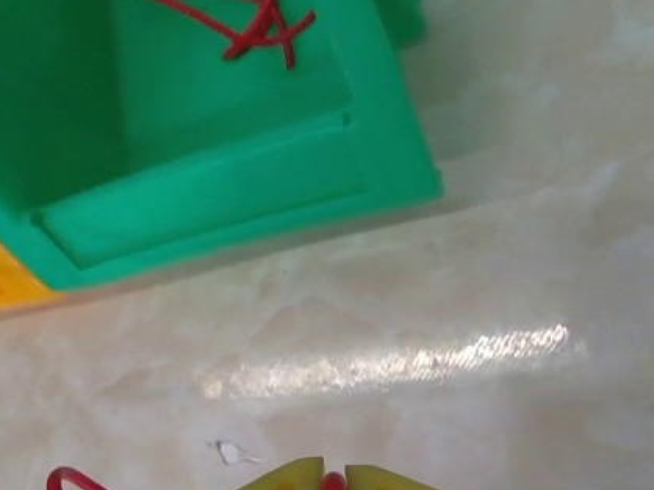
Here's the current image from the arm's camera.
[request] I'm trying to figure out how much farther back the green bin seen at (221,180) is than the point at (315,3). Any idea, in mm?
[reply] 40
[request] What is the depth value of the point at (463,434), in mm?
[reply] 161
[request] Find the real distance, not the image one, between the green bin seen at (221,180) and the point at (557,245). Report lengths in mm.
[reply] 86
[request] Quick sanity check: the point at (426,237) more than 400 millimeters out from the camera? True or false?
[reply] False.
[request] Along the viewing direction, how far away is the point at (557,245), in mm?
[reply] 156
[request] How much distance separates the camera from the point at (523,41), in mm?
[reply] 165
